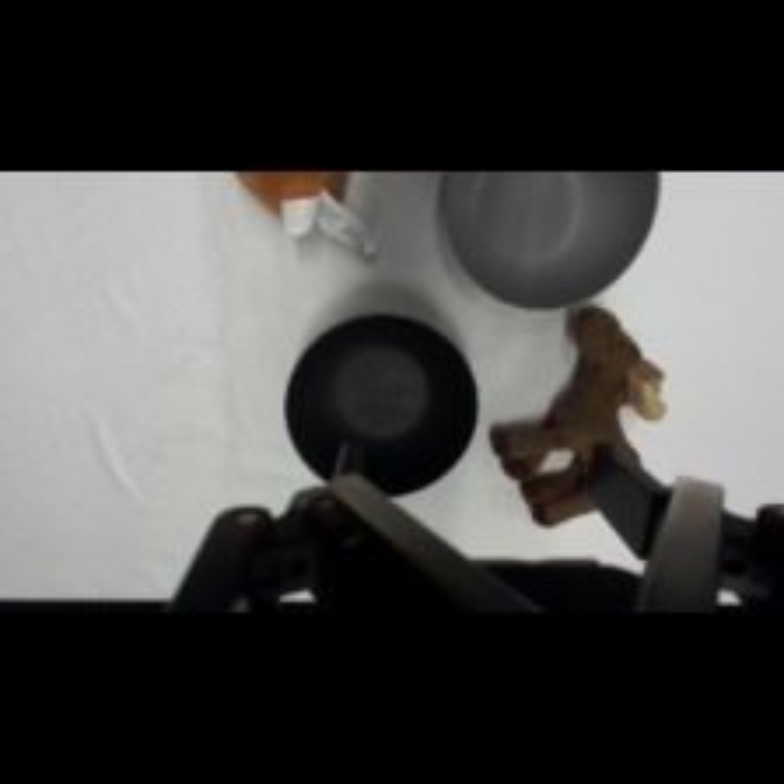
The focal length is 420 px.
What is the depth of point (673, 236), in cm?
41.7
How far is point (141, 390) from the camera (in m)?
0.433
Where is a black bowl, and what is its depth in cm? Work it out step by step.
Pixel: (393, 386)
Edges: (293, 383), (474, 424)
Apparent size = √((474 − 293)² + (424 − 383)²) = 186 px
True size ≈ 17.5 cm
Distance from the camera = focal length × true size / apparent size = 420 × 17.5 / 186 = 39.5 cm
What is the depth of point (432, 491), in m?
0.480
